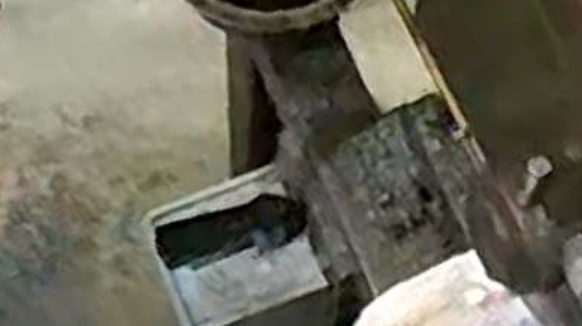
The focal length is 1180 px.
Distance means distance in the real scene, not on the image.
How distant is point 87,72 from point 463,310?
1033 mm

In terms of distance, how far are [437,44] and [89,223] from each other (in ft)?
3.087

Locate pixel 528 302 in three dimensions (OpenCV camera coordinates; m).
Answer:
(0.126, 0.074, 0.623)

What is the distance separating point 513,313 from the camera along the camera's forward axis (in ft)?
2.054

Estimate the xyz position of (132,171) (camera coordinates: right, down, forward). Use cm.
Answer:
(-20.9, 1.1, 155.5)

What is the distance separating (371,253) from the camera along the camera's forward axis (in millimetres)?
691

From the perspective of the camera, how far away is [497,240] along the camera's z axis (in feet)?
1.808

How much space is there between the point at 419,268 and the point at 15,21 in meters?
1.082

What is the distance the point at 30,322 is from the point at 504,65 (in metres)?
0.916

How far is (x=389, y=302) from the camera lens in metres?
0.669

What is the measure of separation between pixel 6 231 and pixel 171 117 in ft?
0.886

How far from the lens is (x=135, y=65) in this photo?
5.276 ft

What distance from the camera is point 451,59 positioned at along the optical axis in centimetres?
65.2

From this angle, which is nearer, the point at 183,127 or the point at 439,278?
the point at 439,278

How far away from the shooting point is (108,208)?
5.042 feet

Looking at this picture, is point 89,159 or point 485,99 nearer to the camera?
point 485,99

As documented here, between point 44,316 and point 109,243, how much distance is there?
0.119 metres

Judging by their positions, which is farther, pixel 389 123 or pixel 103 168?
pixel 103 168

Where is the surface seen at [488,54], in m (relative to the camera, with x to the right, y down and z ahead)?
(0.108, -0.060, 0.645)

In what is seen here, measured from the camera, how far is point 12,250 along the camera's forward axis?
1.464 meters

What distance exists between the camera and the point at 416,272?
67.6 cm
